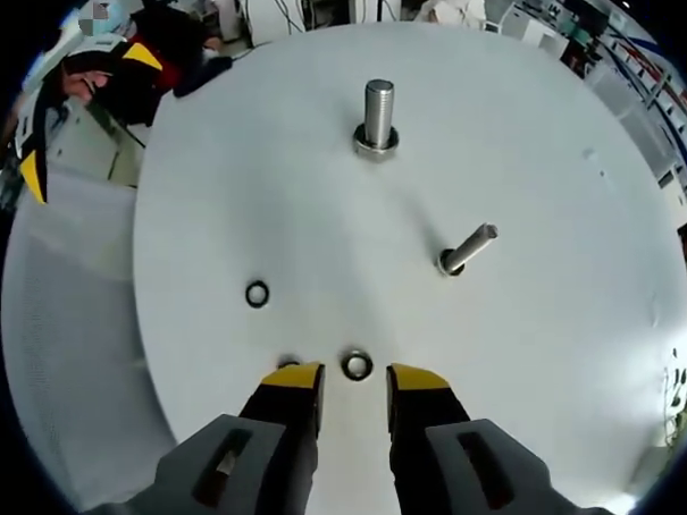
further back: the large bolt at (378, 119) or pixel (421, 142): pixel (421, 142)
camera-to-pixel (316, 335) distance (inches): 5.6
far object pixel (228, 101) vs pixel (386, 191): pixel (228, 101)
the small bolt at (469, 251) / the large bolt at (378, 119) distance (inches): 4.1
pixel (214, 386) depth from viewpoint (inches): 5.3
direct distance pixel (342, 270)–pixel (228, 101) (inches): 10.3
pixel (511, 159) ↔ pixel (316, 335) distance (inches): 9.2
